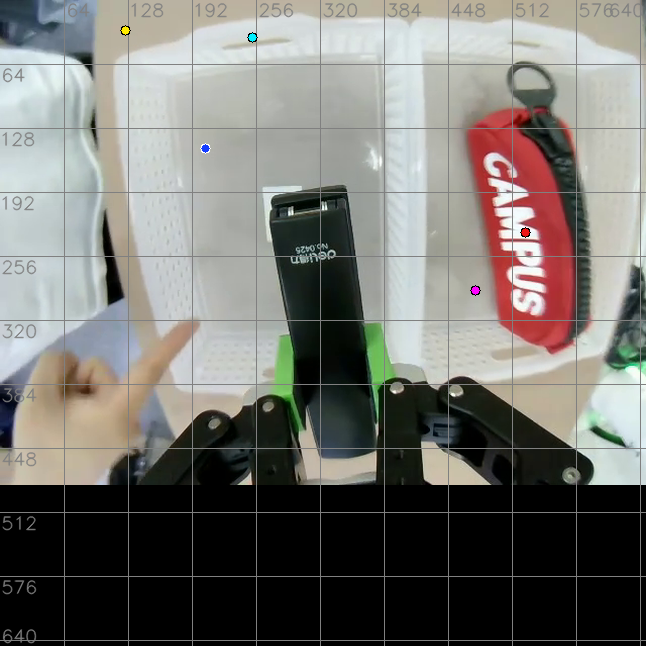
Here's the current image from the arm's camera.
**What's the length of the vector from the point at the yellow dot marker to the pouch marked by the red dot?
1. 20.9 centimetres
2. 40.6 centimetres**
2

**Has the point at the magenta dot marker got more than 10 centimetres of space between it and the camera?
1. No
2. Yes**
2

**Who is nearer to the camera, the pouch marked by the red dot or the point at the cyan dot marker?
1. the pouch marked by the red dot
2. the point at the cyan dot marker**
2

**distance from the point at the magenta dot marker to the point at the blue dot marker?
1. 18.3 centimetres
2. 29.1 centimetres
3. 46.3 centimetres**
2

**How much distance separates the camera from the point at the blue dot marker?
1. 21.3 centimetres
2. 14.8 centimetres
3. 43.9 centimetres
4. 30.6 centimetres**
4

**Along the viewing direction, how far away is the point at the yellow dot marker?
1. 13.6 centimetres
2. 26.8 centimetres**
2

